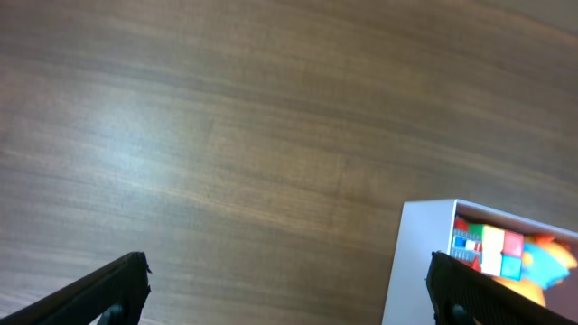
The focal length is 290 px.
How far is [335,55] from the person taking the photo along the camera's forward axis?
1.247ft

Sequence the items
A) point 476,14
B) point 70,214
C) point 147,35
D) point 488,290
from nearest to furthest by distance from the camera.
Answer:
point 488,290 → point 70,214 → point 147,35 → point 476,14

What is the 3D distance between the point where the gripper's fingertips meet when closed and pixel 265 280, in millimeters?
245

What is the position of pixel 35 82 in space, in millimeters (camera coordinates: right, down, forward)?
(-282, -90, 322)

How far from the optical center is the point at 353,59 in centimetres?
38.3

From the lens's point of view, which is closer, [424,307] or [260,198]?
[424,307]

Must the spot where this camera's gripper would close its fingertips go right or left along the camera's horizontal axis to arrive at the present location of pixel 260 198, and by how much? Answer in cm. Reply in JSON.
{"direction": "left", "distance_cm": 3.2}

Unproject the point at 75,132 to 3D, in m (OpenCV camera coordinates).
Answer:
(-0.235, -0.034, 0.319)

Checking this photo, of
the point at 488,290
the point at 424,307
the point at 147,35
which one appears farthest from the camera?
the point at 147,35

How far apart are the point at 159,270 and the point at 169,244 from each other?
0.028 metres

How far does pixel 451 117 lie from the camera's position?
387 millimetres

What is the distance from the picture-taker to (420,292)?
274mm

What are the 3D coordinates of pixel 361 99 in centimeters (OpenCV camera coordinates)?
(9.2, -8.1, 37.4)

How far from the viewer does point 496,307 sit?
65 millimetres

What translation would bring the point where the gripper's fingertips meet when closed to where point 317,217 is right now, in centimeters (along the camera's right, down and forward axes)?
(3.4, 2.8, 24.4)

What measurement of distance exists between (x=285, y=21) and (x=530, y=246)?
38.9 cm

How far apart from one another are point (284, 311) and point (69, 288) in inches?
11.22

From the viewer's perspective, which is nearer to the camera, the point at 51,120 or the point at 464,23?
the point at 51,120

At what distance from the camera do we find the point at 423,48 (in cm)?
40.0

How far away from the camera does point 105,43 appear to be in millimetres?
341

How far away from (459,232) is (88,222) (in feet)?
1.245

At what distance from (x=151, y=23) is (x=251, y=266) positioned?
31.1 cm

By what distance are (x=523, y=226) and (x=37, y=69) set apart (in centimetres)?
55.3

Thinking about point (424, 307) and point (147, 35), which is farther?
point (147, 35)

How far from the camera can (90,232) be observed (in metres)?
0.304

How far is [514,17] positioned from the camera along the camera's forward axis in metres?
0.432

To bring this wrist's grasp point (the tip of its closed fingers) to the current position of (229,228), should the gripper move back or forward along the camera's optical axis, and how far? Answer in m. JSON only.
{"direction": "forward", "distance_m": 0.229}
